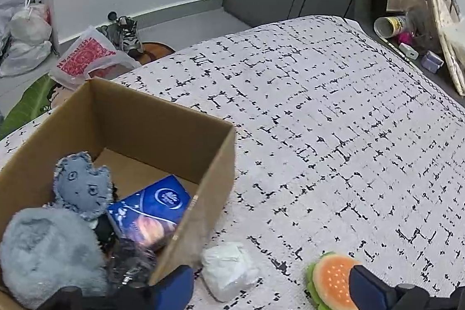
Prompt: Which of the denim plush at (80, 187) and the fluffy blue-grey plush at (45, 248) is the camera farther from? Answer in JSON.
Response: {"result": "denim plush"}

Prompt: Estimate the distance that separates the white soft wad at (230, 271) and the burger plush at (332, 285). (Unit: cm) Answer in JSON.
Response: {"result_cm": 8.6}

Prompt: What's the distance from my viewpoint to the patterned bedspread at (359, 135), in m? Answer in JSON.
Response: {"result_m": 0.410}

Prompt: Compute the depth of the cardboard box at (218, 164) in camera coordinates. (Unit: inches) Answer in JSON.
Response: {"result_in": 8.6}

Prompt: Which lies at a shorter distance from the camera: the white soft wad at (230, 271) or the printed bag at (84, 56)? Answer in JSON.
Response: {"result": "white soft wad"}

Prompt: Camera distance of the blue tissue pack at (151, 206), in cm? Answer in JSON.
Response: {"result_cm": 25.0}

